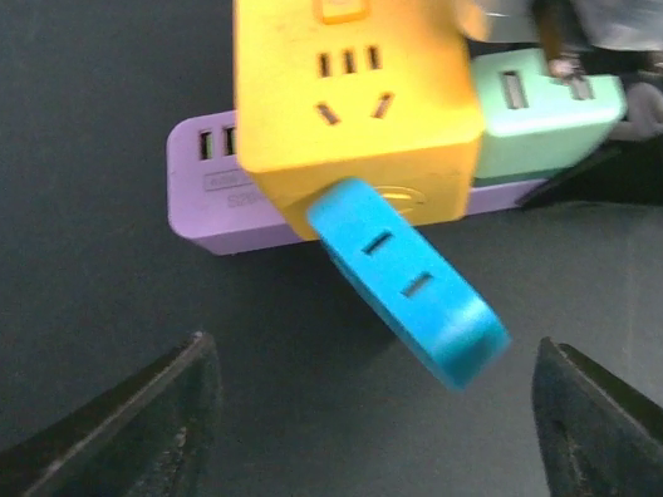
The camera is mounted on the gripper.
Query: The gripper needs to line up with the purple power strip at (220,211); what side-to-side move does that take?
Result: left by 5.7 centimetres
Query: Give me the side offset to the yellow plastic multi-face socket cube at (354,83), measured from the fingertips.
Result: left by 0.6 centimetres
Query: Along the gripper's pointing direction, how far is the fingertip plane from the purple power strip at (220,211)?
Result: 8.4 centimetres
Query: In this camera frame, is the yellow plastic multi-face socket cube at (354,83) above or below where the gripper is pointing, i.e. should it move up or down?
Result: up
Query: Please estimate how far the yellow plastic multi-face socket cube at (354,83) lies ahead of the gripper tips along its pointing axis.
Result: 5.0 centimetres
